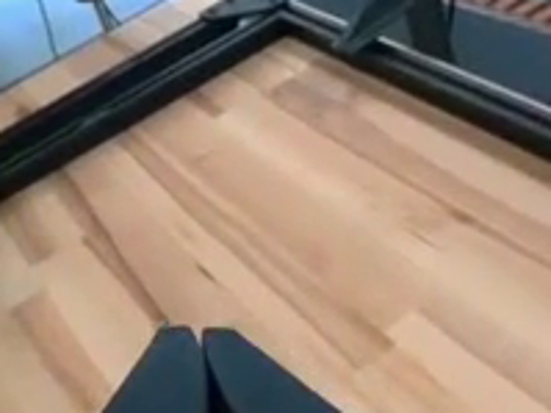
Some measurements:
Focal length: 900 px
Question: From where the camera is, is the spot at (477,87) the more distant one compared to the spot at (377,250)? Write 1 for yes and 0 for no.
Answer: 1

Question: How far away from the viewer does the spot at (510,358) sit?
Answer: About 47.9 centimeters.

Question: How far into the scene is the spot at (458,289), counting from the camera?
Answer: About 52.5 centimeters.

